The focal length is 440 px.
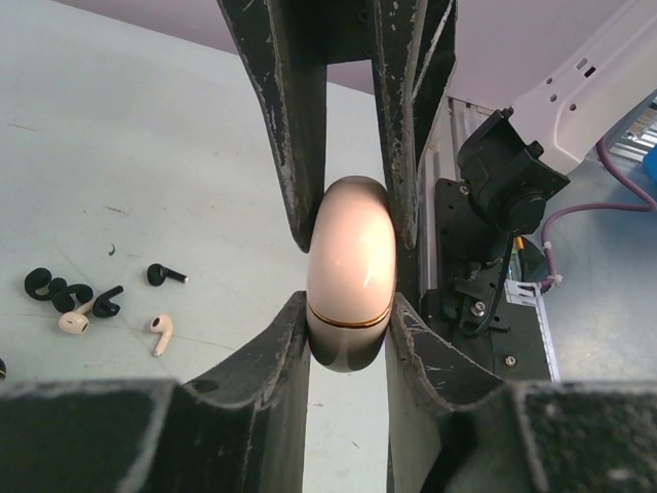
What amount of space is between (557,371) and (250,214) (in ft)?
1.08

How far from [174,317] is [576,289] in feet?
1.36

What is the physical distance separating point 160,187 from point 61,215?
0.09 m

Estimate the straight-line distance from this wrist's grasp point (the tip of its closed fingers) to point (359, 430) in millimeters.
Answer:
220

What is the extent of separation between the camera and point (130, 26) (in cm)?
60.3

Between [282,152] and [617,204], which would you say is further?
[617,204]

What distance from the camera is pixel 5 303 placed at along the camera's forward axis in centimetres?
33.8

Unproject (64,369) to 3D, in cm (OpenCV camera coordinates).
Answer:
(-18.3, 8.5, 31.8)

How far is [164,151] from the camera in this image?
0.47 meters

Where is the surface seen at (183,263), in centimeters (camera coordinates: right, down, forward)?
(-12.5, 1.5, 39.1)

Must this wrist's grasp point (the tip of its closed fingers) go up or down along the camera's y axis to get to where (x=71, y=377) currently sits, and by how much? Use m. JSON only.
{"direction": "down", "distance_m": 0.072}

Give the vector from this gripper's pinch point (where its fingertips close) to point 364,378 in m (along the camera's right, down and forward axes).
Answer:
(0.022, 0.090, 0.210)

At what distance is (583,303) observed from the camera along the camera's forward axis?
1.512 feet

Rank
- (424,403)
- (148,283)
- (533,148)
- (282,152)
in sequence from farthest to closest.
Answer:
1. (148,283)
2. (533,148)
3. (282,152)
4. (424,403)

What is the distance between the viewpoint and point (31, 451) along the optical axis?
32 millimetres

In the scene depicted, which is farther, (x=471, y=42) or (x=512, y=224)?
(x=471, y=42)

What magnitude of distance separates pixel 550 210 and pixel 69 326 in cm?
53.4

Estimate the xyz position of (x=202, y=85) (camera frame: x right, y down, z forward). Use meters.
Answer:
(-0.155, -0.200, 0.558)

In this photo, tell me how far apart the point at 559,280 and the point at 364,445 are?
0.29 m

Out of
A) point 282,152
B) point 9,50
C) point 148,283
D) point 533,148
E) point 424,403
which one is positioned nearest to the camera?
point 424,403

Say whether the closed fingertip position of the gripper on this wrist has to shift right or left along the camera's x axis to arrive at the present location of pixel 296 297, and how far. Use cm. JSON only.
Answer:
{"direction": "left", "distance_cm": 1.8}

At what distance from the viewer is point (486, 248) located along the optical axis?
42.8 centimetres

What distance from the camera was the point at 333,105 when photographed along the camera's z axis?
0.60 metres

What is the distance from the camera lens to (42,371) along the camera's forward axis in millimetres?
314

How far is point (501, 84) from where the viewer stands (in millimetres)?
652

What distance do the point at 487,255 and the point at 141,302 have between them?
31.8cm
